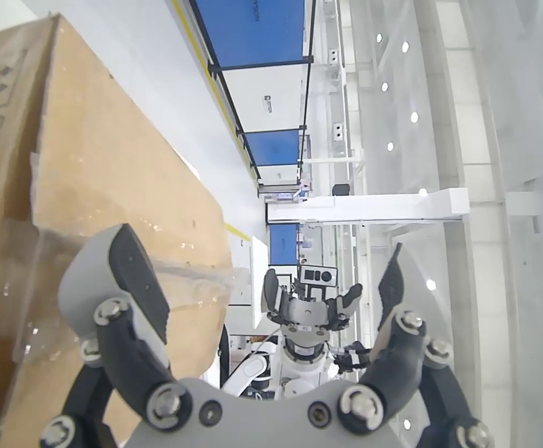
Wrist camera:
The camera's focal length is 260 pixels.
More than 0.2 m between the camera and the point at (289, 374)? (Y/N)
Y.
What's the spatial distance between the point at (371, 66) and the point at (279, 44), in metres? Leave out the unit.
4.38
Which of the point at (296, 84) and the point at (491, 319) is at the front, depth-wise?
point at (296, 84)
Of the point at (279, 44) and the point at (371, 66), which one is farther from the camera?
point at (371, 66)
